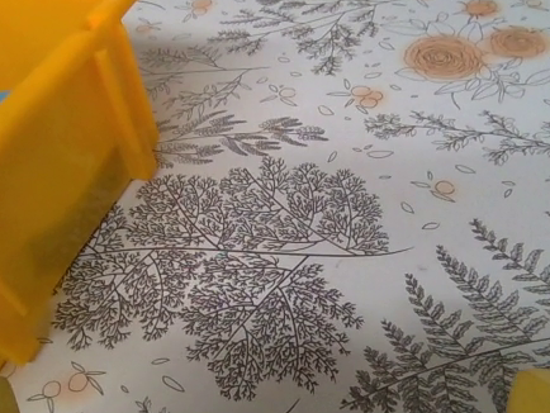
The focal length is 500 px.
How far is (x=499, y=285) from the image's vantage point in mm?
177

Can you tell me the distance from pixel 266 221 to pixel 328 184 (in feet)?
0.106

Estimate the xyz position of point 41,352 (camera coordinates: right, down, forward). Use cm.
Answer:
(-8.4, 5.2, 17.3)

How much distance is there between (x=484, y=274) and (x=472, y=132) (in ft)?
0.248

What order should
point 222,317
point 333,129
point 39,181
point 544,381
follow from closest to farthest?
point 544,381, point 39,181, point 222,317, point 333,129

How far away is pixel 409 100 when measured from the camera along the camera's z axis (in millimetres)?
245

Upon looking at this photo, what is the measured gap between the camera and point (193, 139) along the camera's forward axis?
23.8cm

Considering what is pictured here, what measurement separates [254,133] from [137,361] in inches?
4.66

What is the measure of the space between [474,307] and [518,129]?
9.7 cm

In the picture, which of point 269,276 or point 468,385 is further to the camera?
point 269,276

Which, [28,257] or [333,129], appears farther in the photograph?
[333,129]

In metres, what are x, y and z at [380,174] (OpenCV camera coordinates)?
(0.045, -0.014, 0.215)

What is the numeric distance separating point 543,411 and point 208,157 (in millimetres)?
173

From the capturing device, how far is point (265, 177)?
219 mm

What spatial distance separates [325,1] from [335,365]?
23.3cm

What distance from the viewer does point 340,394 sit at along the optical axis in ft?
0.514

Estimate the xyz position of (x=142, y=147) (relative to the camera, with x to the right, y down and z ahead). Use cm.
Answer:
(-5.5, -2.4, 20.4)

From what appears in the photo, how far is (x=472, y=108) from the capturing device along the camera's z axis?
0.780ft

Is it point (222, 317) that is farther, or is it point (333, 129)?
point (333, 129)

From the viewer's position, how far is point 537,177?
8.15 inches

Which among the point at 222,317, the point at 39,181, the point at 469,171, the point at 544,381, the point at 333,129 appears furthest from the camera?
the point at 333,129

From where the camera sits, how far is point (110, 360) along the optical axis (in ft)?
0.554

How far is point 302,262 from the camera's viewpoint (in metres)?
0.189
